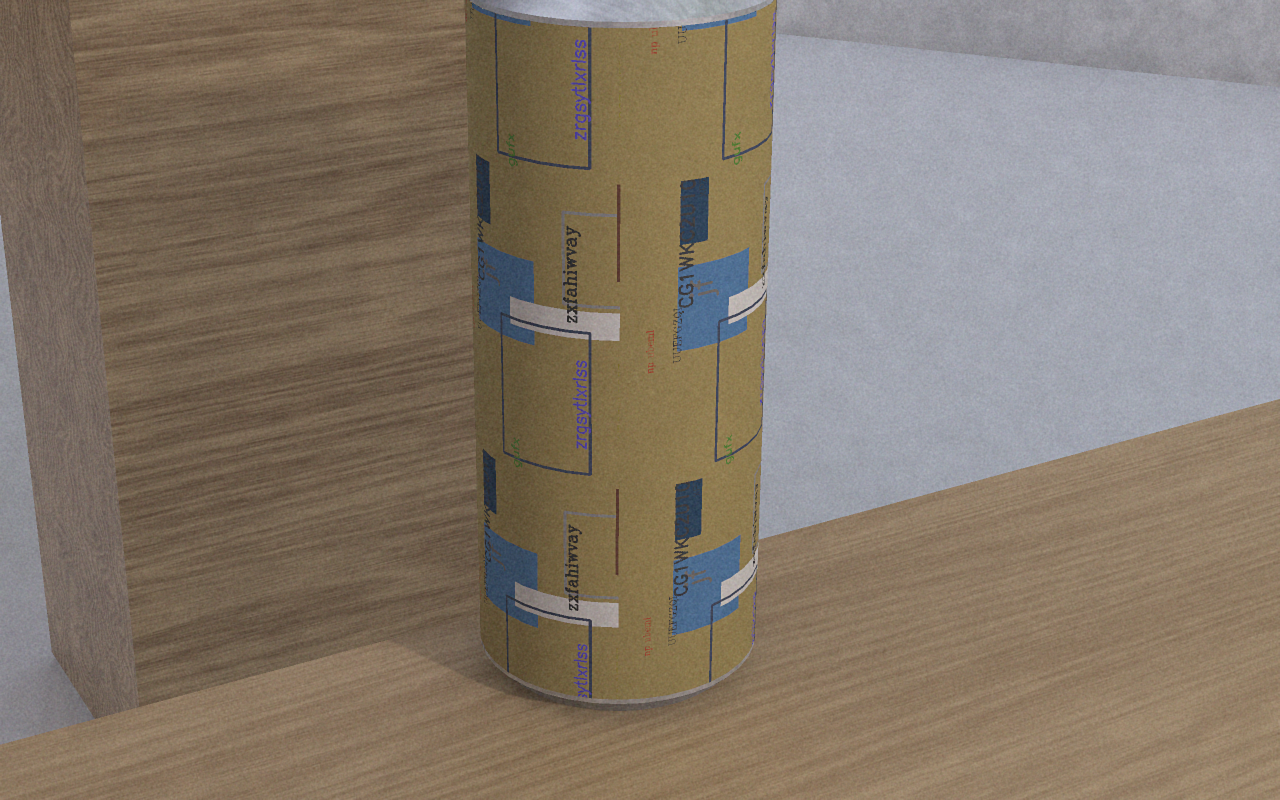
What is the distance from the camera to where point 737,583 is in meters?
0.394

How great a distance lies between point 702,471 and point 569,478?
0.023m

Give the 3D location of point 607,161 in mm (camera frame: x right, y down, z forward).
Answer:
(-5, -39, 349)

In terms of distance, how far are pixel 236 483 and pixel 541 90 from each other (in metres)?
1.239

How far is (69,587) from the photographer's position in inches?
66.97

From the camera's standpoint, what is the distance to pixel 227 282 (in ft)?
4.889

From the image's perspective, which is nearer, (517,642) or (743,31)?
(743,31)

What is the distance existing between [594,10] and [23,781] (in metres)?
0.166

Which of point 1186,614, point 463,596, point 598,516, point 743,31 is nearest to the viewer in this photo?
point 743,31

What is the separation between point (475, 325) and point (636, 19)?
0.069 metres

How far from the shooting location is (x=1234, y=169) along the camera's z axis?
10.099 feet

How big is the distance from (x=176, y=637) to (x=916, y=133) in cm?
191.0

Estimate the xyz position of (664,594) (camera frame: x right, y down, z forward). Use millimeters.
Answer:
(4, 35, 383)

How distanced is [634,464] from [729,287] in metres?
0.035

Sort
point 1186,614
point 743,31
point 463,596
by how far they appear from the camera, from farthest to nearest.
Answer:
1. point 463,596
2. point 1186,614
3. point 743,31

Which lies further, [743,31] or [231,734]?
[231,734]

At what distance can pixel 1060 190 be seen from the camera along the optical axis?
2.984 meters

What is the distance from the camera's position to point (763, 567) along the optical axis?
44.8cm

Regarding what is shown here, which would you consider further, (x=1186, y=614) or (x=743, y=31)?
(x=1186, y=614)

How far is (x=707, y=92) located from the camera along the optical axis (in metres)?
0.349

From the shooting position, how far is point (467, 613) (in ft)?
5.570

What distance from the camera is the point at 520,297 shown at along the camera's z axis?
365 mm

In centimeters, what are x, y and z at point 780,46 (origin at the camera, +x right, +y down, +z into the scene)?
(24.2, -60.8, 369.5)
